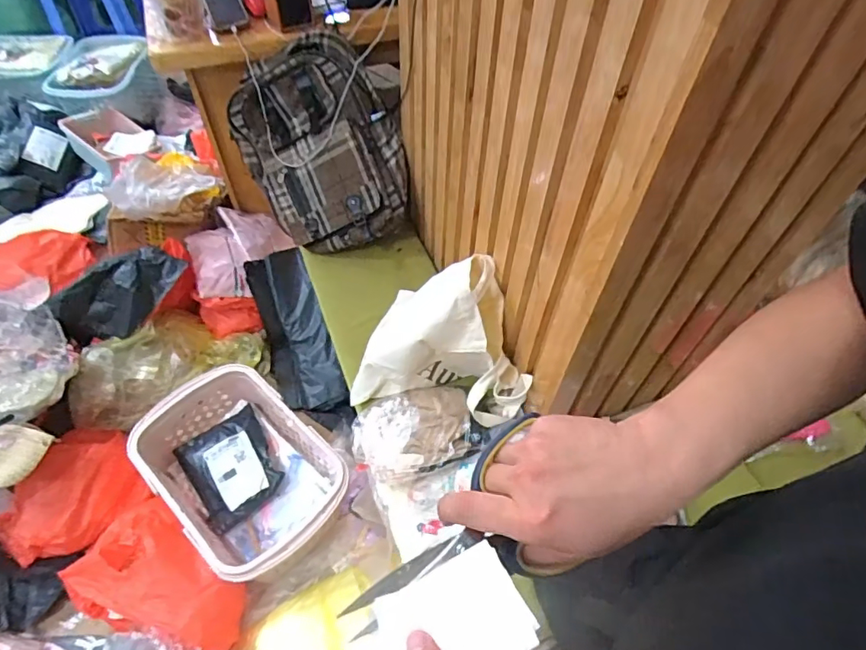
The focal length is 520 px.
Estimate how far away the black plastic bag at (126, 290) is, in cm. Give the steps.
Edges: (74, 343), (186, 259)
True span ≈ 34.4 cm
Apparent span = sqrt((186 - 74)^2 + (343 - 259)^2) = 140 px
Distance from the camera = focal length * true span / apparent span = 520 * 34.4 / 140 = 127.8 cm
